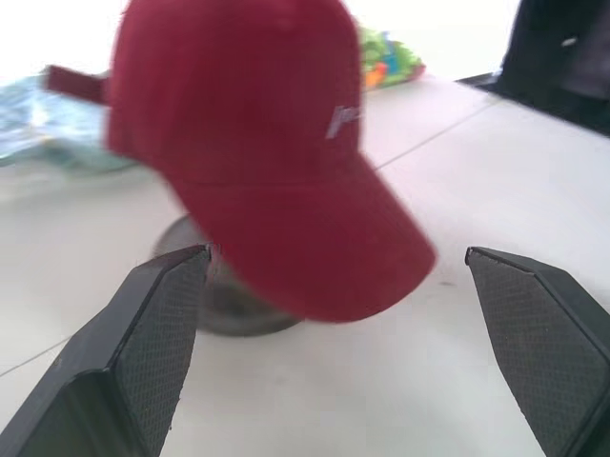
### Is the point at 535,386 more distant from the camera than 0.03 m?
Yes.

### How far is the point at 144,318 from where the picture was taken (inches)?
About 2.5 in.

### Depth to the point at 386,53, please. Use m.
About 0.671 m.

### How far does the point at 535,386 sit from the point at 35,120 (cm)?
About 41.2 cm.

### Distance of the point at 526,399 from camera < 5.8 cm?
No.

